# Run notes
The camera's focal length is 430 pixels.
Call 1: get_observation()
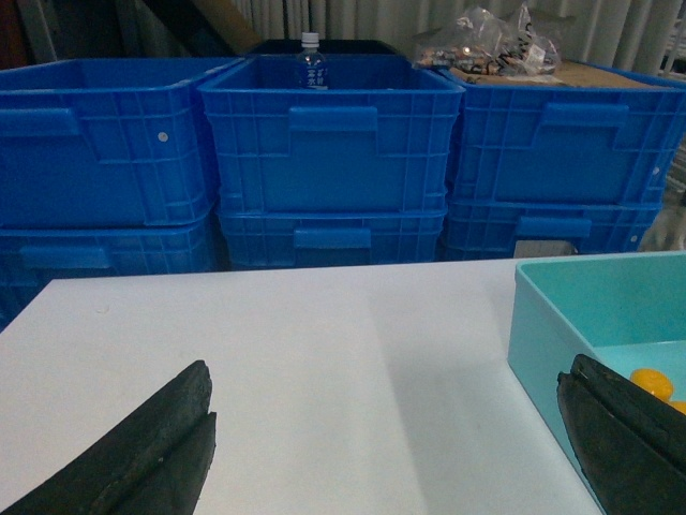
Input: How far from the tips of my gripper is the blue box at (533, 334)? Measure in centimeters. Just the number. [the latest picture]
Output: 28.2
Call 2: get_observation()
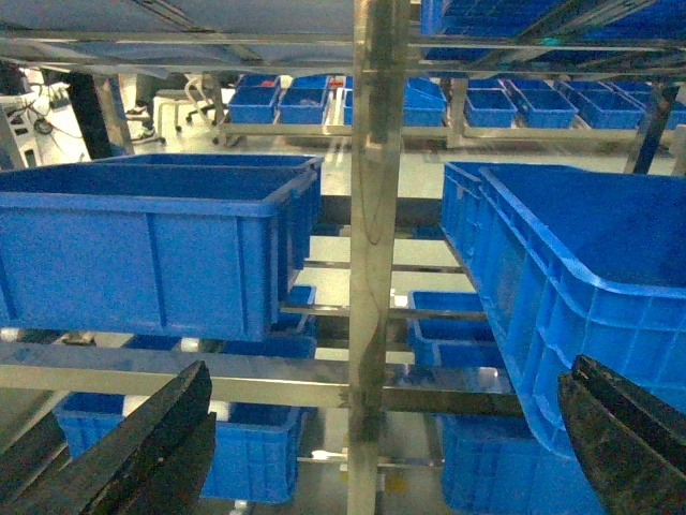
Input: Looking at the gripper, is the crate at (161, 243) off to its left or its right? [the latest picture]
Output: left
